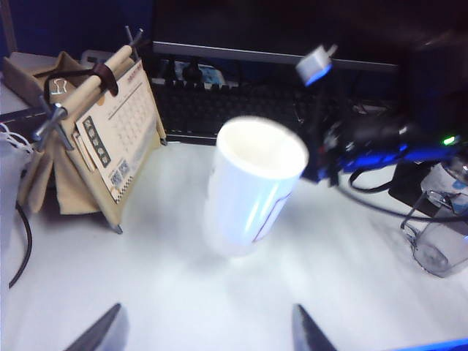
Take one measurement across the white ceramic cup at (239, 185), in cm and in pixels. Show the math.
True size ≈ 7.2 cm
Endpoints: (209, 179), (290, 195)
Size in pixels = √((290 − 209)² + (195 − 179)²) = 83 px
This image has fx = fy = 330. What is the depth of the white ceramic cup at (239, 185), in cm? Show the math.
Depth = focal length × true size ÷ size in pixels = 330 × 7.2 ÷ 83 = 28.6 cm
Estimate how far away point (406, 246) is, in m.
0.505
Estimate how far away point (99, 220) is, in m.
0.409
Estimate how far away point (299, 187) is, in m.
0.546
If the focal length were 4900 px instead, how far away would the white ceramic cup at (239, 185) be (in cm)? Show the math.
Depth = focal length × true size ÷ size in pixels = 4900 × 7.2 ÷ 83 = 425.1 cm
